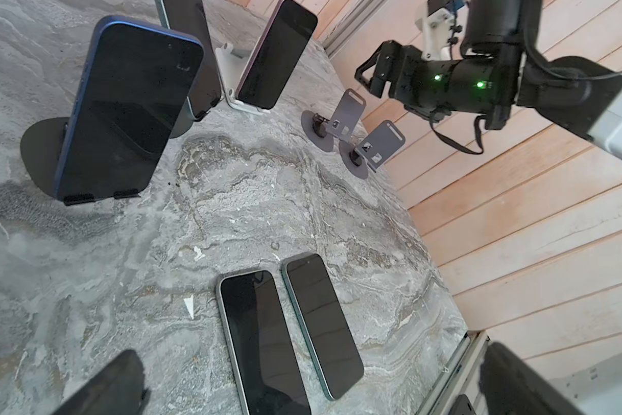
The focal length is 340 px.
(1) Is the blue-edged phone at [142, 60]'s width under 100 mm? Format: JSON
Solution: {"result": true}
(2) What's the depth to the blue-edged phone at [142, 60] in mm? Format: JSON
Solution: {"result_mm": 221}
(3) Which sits in front relative to the camera, the black round-based stand at [326, 142] or the white stand at [231, 62]? Format: JSON
Solution: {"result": "white stand"}
